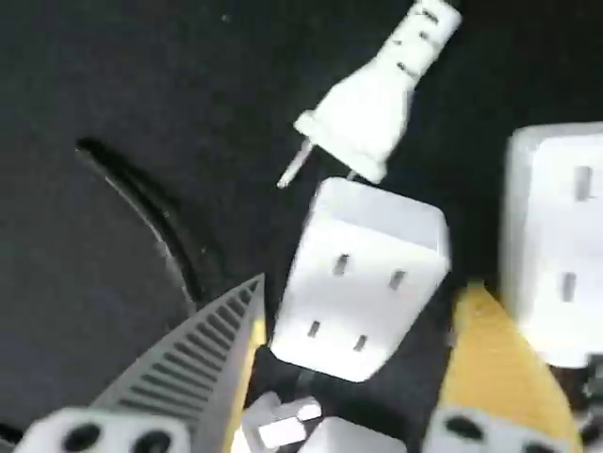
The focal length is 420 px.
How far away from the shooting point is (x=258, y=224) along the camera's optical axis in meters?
0.156

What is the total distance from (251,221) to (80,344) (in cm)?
11.3

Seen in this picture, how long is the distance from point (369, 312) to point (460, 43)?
78mm

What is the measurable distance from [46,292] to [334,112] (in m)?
0.162

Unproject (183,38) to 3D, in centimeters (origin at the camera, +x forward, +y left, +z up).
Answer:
(14.3, 3.9, 6.2)

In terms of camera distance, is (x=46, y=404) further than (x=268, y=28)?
Yes

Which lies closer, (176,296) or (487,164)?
(487,164)

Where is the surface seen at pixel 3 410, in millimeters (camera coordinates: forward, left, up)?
(233, 163, -102)

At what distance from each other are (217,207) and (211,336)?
0.064 meters

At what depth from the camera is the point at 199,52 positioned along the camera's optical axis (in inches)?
5.62

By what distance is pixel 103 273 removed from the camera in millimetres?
186

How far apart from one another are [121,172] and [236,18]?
0.073 meters

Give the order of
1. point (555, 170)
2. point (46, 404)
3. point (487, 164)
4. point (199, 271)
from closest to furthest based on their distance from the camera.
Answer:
point (555, 170) < point (487, 164) < point (199, 271) < point (46, 404)

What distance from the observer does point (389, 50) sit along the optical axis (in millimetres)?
120

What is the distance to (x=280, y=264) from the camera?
0.157 metres

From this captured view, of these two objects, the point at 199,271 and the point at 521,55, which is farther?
the point at 199,271

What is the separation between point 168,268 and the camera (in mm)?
173

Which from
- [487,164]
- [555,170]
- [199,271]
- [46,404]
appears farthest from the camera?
[46,404]

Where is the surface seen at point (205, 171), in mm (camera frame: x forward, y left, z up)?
(156, 34, 19)

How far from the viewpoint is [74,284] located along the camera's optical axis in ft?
0.635

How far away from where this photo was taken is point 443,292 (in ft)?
0.464

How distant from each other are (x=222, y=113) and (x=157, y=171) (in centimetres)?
3.6

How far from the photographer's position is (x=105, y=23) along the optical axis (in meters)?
0.149
